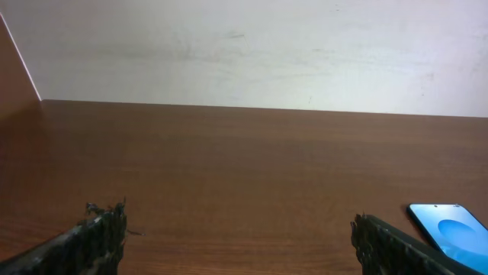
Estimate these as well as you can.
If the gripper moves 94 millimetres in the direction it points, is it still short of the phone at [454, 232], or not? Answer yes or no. Yes.
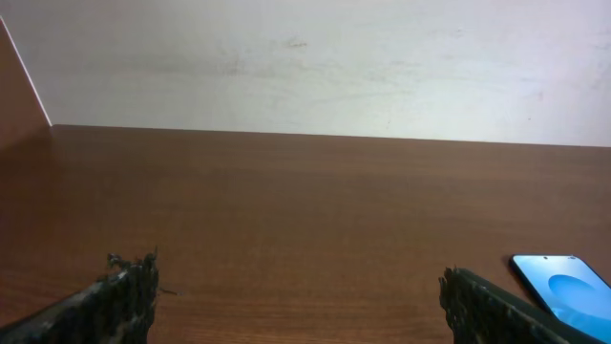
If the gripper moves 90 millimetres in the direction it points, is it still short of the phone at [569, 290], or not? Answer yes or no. Yes.
